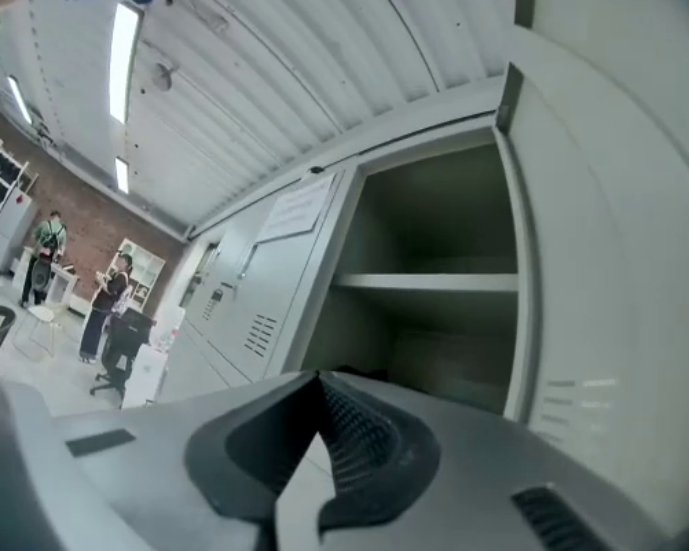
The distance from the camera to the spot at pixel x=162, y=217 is 328.0 cm.
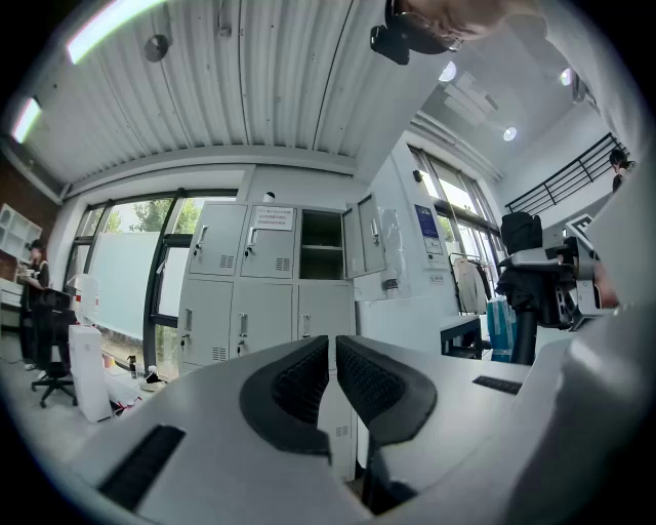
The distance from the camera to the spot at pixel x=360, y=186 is 168.6 cm.
